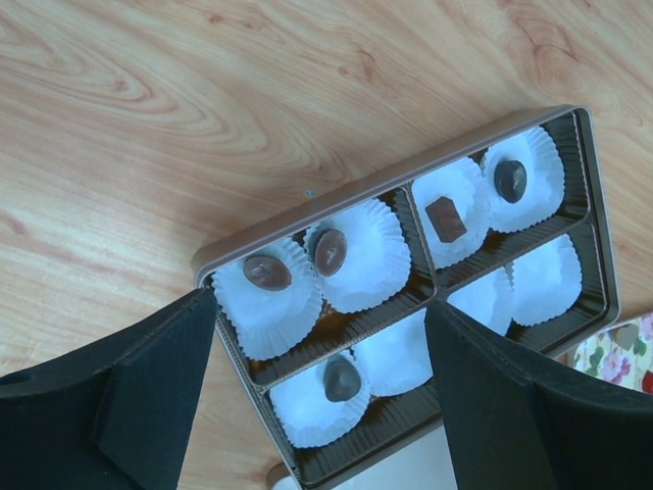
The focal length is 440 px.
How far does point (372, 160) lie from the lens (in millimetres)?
352

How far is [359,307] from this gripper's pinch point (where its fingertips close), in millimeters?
207

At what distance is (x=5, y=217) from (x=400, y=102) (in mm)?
291

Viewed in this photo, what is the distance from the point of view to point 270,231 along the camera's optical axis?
299mm

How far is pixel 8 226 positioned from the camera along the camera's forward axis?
0.281 meters

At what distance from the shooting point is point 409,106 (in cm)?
35.2

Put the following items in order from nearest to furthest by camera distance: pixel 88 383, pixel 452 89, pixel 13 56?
pixel 88 383, pixel 13 56, pixel 452 89

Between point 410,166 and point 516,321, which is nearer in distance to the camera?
point 410,166

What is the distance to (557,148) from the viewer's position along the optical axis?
14.64 inches

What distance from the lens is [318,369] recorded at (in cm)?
36.2

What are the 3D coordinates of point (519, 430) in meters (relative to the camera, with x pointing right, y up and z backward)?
(0.034, -0.033, -0.078)

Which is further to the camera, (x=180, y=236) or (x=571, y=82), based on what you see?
(x=571, y=82)

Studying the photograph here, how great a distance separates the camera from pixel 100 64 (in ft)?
0.915

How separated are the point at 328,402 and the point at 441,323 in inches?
10.56

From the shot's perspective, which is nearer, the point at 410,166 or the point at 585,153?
the point at 410,166

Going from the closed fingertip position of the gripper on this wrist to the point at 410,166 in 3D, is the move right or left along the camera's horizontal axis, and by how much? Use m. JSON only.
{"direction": "right", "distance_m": 0.063}

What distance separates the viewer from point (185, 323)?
117mm

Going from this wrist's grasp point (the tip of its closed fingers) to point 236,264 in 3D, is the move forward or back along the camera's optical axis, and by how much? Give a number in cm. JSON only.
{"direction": "forward", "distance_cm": 17.1}

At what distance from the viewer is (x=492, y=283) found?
403 millimetres

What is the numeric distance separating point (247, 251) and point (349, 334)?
106 millimetres

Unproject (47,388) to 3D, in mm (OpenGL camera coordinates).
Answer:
(-42, -22, -65)

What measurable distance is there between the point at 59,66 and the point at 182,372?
0.819ft

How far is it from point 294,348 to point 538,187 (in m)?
0.254

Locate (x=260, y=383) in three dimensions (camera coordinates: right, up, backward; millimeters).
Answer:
(-47, -98, -310)

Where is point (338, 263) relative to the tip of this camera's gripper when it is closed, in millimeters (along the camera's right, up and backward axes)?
(11, 6, -189)

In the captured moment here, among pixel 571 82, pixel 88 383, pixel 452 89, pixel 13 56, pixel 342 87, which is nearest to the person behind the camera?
pixel 88 383

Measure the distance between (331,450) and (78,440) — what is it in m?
0.329
